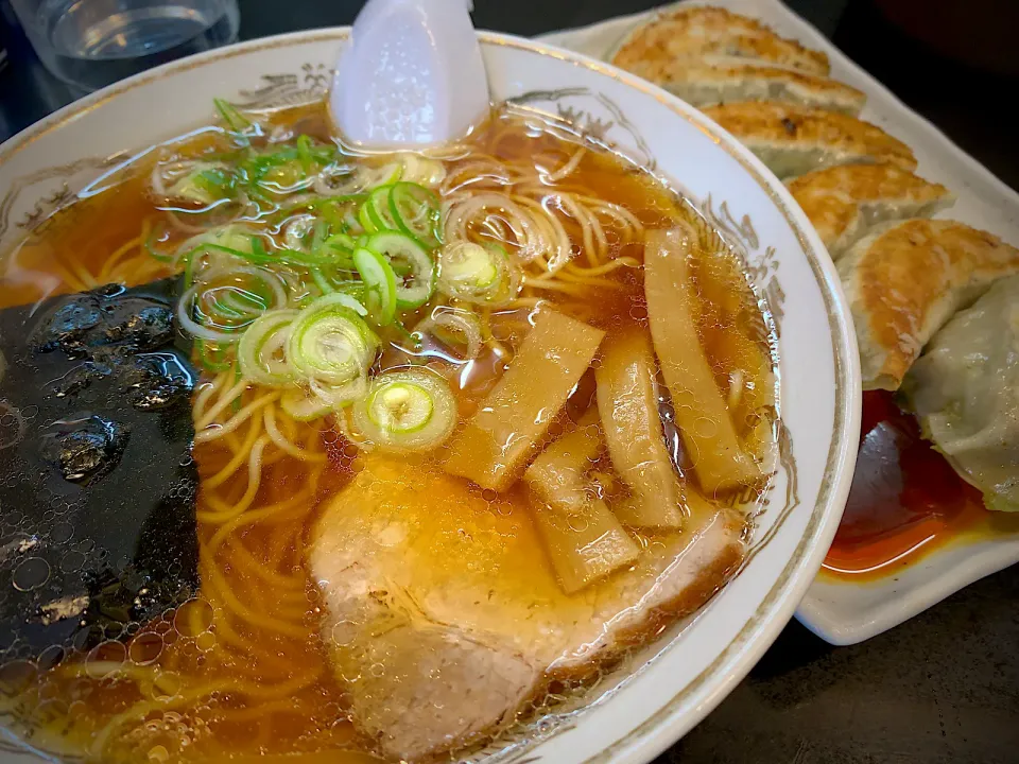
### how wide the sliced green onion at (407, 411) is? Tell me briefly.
About 23 millimetres across.

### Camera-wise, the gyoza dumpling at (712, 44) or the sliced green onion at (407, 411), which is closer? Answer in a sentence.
The sliced green onion is closer to the camera.

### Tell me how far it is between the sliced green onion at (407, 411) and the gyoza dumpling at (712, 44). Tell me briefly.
Around 193 millimetres, point to point.

